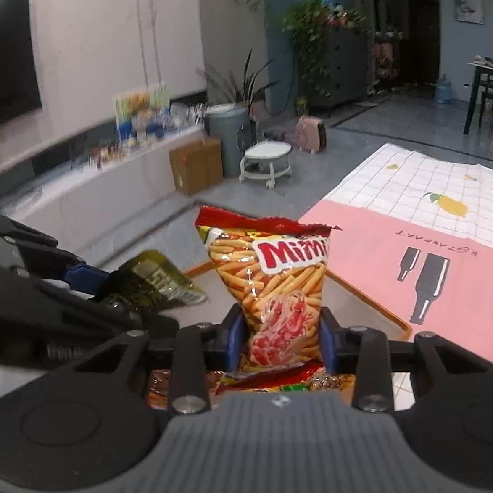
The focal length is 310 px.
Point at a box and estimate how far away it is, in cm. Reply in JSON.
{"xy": [197, 161], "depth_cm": 142.7}
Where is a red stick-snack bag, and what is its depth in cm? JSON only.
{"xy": [269, 261], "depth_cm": 11.3}
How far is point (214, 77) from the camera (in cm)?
174.8
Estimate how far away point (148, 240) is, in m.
1.17
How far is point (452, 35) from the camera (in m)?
3.10
